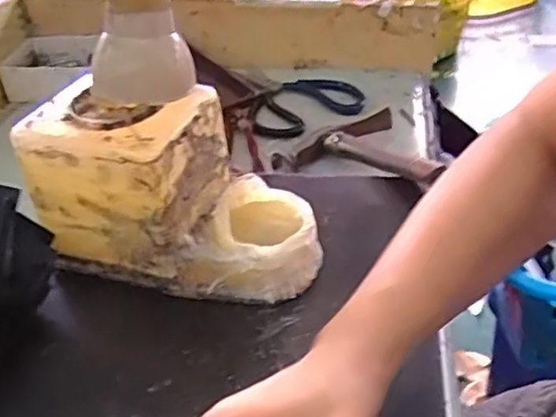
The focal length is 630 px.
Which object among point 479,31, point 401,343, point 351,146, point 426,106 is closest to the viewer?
point 401,343

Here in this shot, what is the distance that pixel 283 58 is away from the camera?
83.9 cm

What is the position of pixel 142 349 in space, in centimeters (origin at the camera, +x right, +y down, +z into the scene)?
(-9.1, 9.5, 42.2)

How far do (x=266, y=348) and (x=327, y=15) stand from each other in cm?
49.5

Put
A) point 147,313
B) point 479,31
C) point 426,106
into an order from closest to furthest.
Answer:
point 147,313
point 426,106
point 479,31

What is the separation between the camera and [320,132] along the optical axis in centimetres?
64.3

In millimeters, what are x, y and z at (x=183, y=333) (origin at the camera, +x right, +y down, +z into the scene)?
(-65, 86, 432)

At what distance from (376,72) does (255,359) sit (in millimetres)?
498

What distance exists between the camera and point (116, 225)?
0.438 metres

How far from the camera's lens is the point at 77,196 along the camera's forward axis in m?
0.434

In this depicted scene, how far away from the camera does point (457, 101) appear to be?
100.15 inches

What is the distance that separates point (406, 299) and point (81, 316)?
0.838ft

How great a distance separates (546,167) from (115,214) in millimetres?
272

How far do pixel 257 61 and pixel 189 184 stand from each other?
0.442m

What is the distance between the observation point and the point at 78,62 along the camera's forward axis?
2.737ft

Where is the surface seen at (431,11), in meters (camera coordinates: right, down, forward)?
(0.183, -0.236, 0.757)

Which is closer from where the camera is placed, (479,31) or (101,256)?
(101,256)

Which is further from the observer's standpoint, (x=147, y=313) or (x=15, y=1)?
(x=15, y=1)

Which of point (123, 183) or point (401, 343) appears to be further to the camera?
point (123, 183)

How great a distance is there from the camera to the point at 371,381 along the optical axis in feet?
0.925

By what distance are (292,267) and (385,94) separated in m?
0.387

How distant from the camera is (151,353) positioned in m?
0.419

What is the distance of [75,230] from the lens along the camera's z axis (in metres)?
0.456
